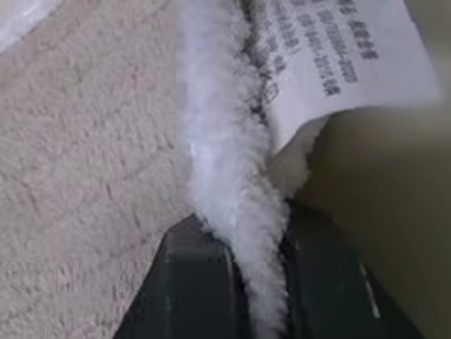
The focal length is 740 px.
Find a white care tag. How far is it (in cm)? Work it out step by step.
Location: (339, 38)
Opposite edges: (261, 69), (411, 16)
Size in the image = sqrt((411 - 261)**2 + (69 - 16)**2) = 159 px
Actual size ~ 1.9 cm
Depth = focal length * actual size / size in the image = 740 * 1.9 / 159 = 8.8 cm
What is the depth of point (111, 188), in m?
0.11
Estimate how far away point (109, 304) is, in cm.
10.2
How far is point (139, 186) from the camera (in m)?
0.10
